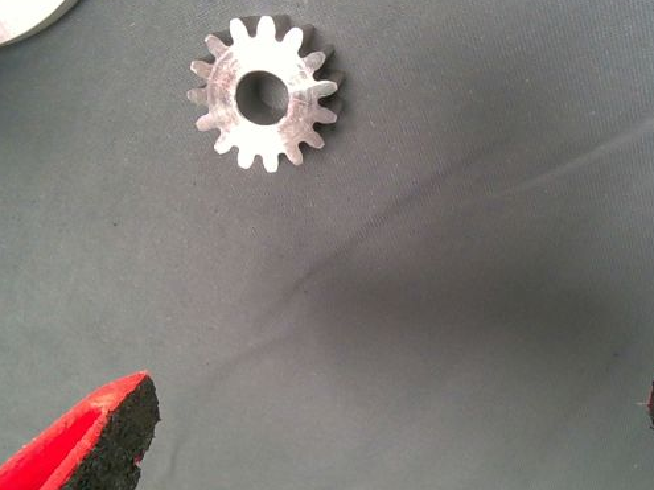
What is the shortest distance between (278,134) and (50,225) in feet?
0.34

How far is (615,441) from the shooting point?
0.21 m

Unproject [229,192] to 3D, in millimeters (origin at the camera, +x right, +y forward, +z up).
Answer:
(-33, 179, 18)

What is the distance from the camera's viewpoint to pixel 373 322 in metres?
0.20

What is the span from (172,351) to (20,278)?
0.209 feet

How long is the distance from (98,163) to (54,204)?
25mm

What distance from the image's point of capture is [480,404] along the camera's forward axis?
20.6cm

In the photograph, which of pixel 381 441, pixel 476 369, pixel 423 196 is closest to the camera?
pixel 423 196

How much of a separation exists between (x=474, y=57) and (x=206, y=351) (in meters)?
0.15

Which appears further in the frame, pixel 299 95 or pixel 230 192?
pixel 230 192

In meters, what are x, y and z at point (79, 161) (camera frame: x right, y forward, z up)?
(-0.084, 0.180, 0.028)

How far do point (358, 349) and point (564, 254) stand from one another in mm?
85

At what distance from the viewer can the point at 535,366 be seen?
0.20 meters

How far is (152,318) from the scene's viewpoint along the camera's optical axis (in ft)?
0.67

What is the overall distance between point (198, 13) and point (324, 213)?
72 millimetres

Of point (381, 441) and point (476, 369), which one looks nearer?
point (476, 369)

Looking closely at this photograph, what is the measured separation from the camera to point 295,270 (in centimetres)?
18.9

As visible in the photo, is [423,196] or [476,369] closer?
[423,196]

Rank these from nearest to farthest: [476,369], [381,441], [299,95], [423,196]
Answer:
[299,95] → [423,196] → [476,369] → [381,441]

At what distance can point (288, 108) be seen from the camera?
0.462ft

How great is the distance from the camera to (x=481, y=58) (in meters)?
0.15

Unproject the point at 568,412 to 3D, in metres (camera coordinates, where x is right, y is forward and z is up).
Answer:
(0.101, 0.203, -0.070)

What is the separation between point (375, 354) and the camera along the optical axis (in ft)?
0.66
